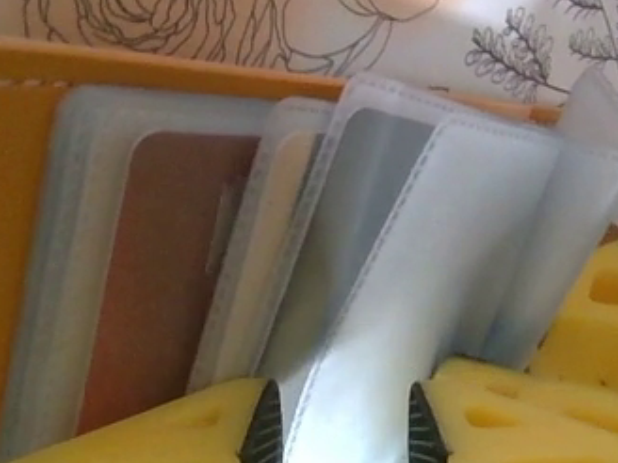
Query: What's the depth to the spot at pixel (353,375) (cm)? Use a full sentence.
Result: Measured from the camera, the spot at pixel (353,375) is 11 centimeters away.
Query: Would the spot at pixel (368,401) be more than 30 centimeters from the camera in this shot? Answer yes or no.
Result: no
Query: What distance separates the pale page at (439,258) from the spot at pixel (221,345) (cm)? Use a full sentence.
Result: From the pale page at (439,258) to the spot at pixel (221,345) it is 3 centimeters.
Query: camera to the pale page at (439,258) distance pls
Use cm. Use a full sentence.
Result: The distance between the lens and the pale page at (439,258) is 11 centimeters.
